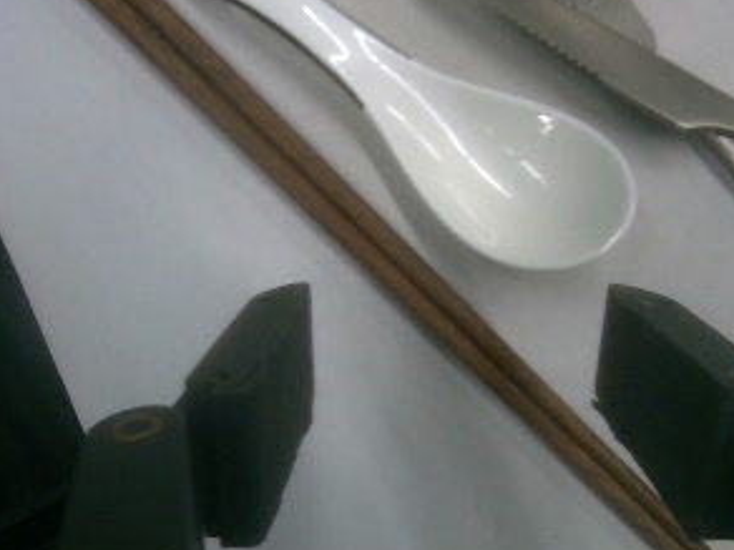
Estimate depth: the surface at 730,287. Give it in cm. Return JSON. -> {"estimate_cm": 13.9}
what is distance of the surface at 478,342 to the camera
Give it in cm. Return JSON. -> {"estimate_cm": 13.3}
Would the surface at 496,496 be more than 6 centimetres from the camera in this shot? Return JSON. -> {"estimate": true}
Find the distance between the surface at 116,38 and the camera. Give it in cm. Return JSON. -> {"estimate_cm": 15.0}
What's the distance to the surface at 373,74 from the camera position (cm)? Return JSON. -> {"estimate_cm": 13.6}
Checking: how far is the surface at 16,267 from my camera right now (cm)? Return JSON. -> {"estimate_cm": 14.0}
